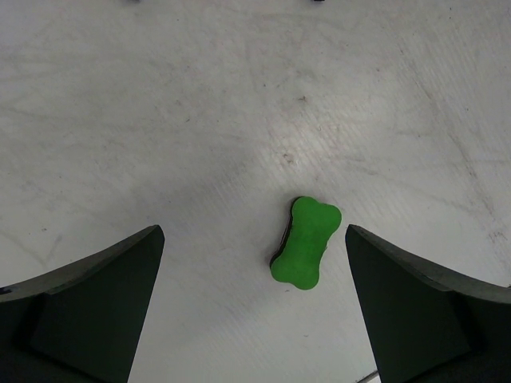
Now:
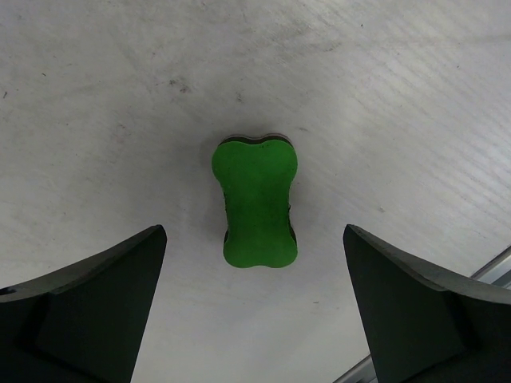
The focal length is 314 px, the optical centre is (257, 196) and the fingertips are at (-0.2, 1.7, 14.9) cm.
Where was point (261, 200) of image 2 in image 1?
[312, 237]
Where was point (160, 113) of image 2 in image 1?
[269, 168]
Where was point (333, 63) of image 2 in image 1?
[370, 181]
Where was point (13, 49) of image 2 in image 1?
[210, 103]
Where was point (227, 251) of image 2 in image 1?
[275, 265]
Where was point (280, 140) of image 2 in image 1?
[335, 207]
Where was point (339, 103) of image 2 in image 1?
[366, 202]
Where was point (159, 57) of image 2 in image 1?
[285, 140]
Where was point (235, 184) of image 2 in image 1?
[301, 222]
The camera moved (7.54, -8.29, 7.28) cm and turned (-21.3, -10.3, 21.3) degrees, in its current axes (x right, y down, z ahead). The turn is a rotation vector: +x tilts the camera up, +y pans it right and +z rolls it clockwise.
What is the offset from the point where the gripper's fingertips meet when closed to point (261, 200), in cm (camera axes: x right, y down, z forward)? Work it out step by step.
Same point in image 1: (312, 237)
Lens distortion: small
Corrected for the turn = (312, 237) rotated by (21.3, 10.3, -21.3) degrees = (365, 83)
Shift in y = 83 − 200 = -117 px
Pixels from centre = 83 − 196 = -113 px
Depth = (focal length × move down − pixels from centre × move ahead) / shift = (314 × (-8.29) − (-113) × 7.28) / (-117) = (-2603.06 − (-822.64)) / (-117) = -1780.42 / (-117) = 15.2 cm
Right of the camera = (x − centre x) × depth / focal length = (261 − 257) × 15.2 / 314 = 0.2 cm
Down from the camera = (y − centre y) × depth / focal length = (200 − 196) × 15.2 / 314 = 0.2 cm
From the fingertips = (right, down, depth) − fingertips = (0.2, 0.2, 15.2) − (-0.2, 1.7, 14.9) = (0.4, -1.5, 0.3) cm
Would closing now pinch that exact spot? maybe
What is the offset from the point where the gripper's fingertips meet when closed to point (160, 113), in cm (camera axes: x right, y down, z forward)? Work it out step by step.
Same point in image 1: (269, 168)
Lens distortion: small
Corrected for the turn = (269, 168) rotated by (21.3, 10.3, -21.3) degrees = (294, 26)
Shift in x = 294 − 160 = 134 px
Pixels from centre = 294 − 257 = 37 px
Depth = (focal length × move right − pixels from centre × move ahead) / shift = (314 × 7.54 − 37 × 7.28) / 134 = (2367.56 − 269.36) / 134 = 2098.2 / 134 = 15.7 cm
Right of the camera = (x − centre x) × depth / focal length = (160 − 257) × 15.7 / 314 = -4.8 cm
Down from the camera = (y − centre y) × depth / focal length = (113 − 196) × 15.7 / 314 = -4.1 cm
From the fingertips = (right, down, depth) − fingertips = (-4.8, -4.1, 15.7) − (-0.2, 1.7, 14.9) = (-4.6, -5.8, 0.8) cm
Would closing now pinch that exact spot? no
